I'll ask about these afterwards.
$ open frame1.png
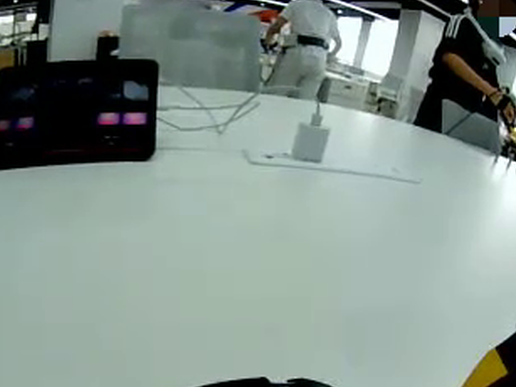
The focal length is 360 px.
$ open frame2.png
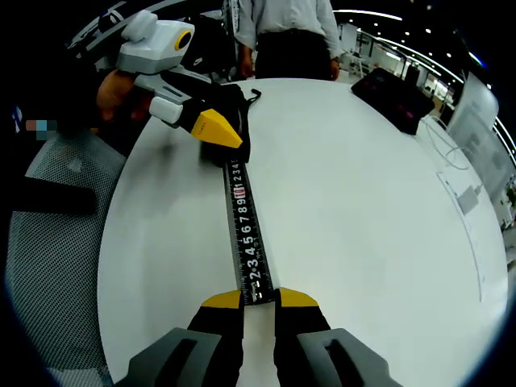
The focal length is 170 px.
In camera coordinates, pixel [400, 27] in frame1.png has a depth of 532.7 cm.
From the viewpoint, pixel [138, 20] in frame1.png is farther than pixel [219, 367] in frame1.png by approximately 79.5 cm.
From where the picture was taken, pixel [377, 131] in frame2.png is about 25.4 cm away.
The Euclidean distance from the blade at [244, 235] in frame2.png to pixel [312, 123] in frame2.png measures 23.4 cm.
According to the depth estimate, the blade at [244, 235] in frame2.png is 12.7 cm from the camera.
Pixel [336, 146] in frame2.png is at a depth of 22.5 cm.
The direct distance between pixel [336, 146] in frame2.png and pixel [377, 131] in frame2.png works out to 13.3 cm.
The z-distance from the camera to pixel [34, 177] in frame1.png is 35.2 cm.
